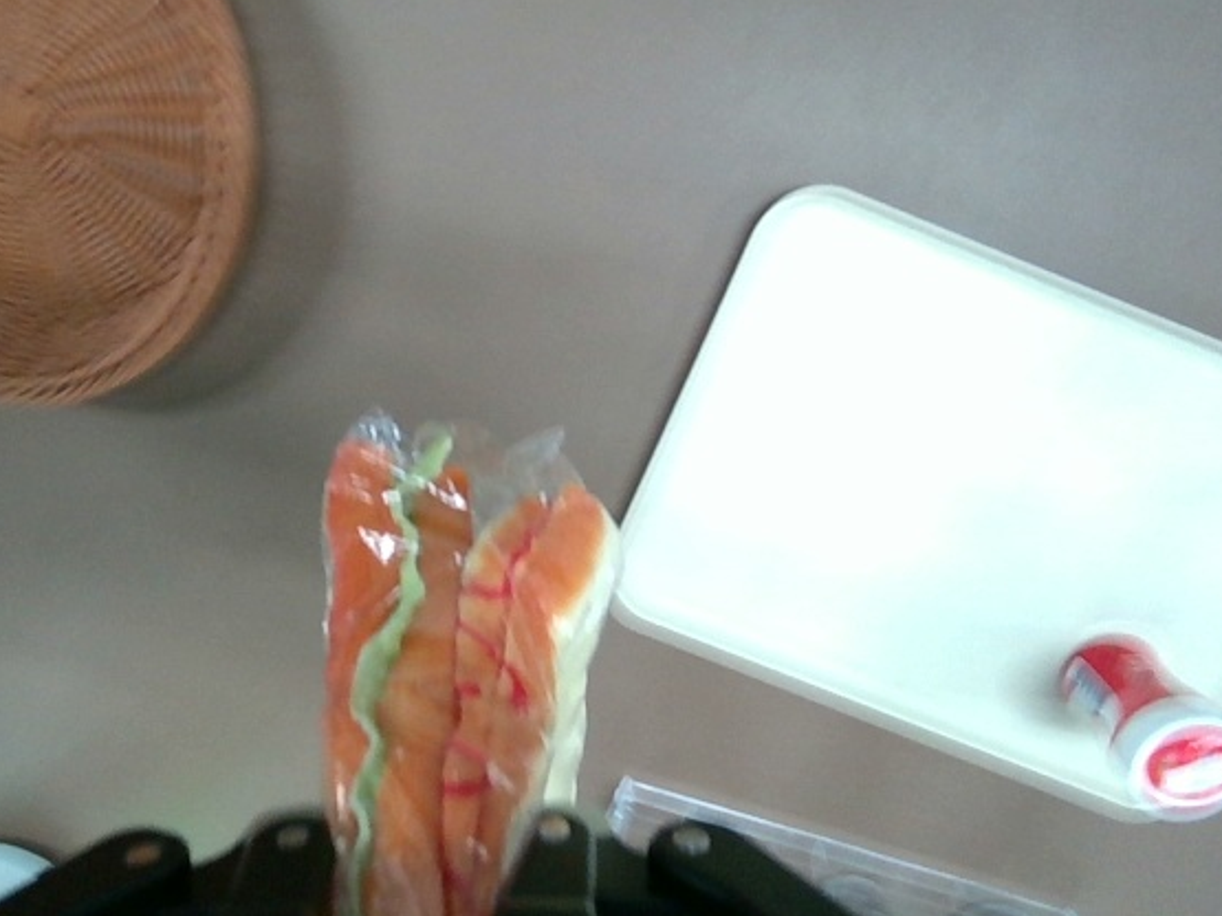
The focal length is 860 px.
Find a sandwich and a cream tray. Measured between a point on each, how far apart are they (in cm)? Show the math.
Sandwich: pixel (465, 646), depth ≈ 13.0 cm
Cream tray: pixel (947, 492), depth ≈ 46.8 cm
Gap in the image plane ≈ 22.9 cm
Depth gap = 46.8 − 13.0 = 33.8 cm
Total distance = √(gap in the image plane² + depth gap²) = √(22.9² + 33.8²) = 40.8 cm
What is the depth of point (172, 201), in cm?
45.4
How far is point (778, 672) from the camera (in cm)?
51.2
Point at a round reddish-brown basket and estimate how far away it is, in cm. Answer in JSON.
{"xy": [34, 139], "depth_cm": 45.2}
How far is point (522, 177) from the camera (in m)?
0.445
